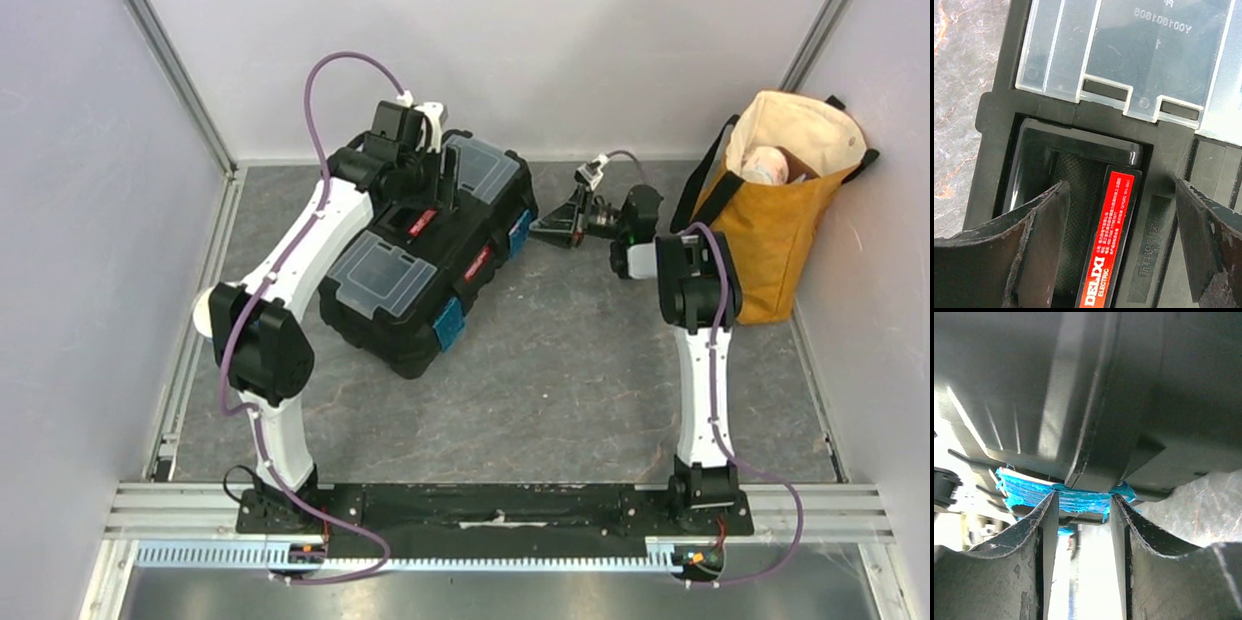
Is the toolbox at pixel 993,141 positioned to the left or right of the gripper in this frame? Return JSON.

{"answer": "left"}

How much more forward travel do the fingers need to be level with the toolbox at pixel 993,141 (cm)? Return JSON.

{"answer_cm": 1.3}

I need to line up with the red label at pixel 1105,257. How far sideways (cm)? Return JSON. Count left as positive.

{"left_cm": 1.0}

